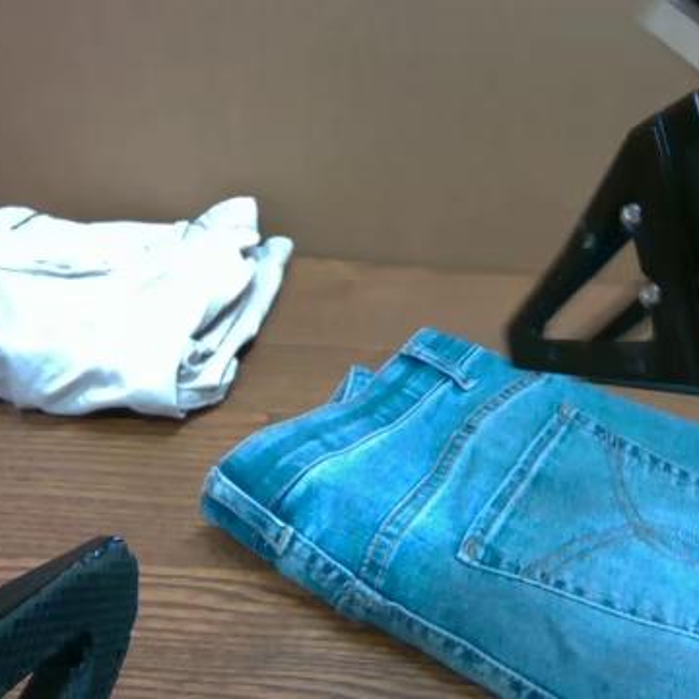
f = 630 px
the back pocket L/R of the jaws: right
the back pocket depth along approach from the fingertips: 6.6in
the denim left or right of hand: right
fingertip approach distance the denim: 6.5in
